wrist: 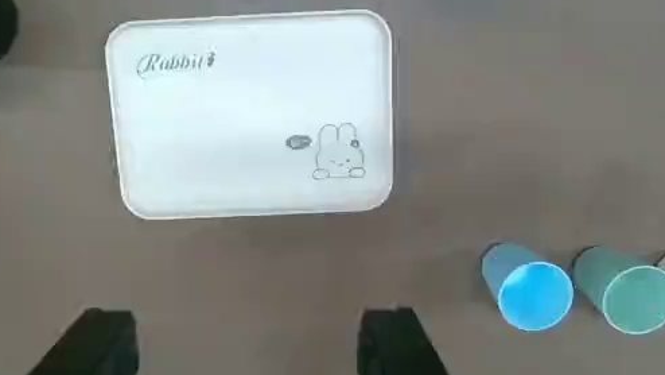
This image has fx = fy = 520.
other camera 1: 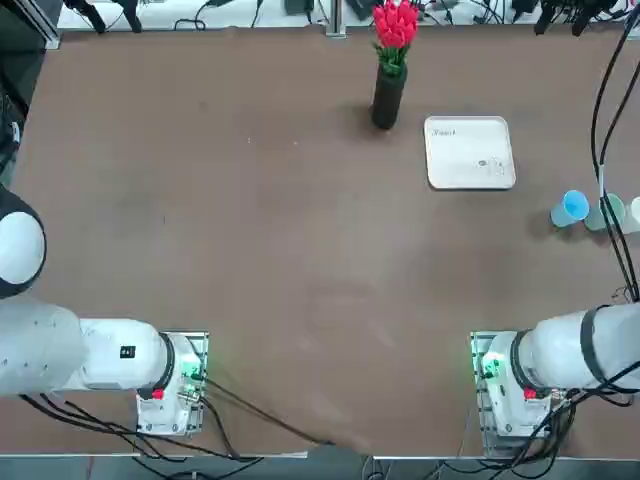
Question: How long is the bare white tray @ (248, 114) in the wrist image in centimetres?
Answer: ~31.2 centimetres.

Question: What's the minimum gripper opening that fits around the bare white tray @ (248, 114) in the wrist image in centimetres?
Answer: ~22.3 centimetres.

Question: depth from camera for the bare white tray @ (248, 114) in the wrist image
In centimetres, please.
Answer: ~58.0 centimetres.

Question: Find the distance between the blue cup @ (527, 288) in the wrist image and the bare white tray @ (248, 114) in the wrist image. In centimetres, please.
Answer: ~34.7 centimetres.

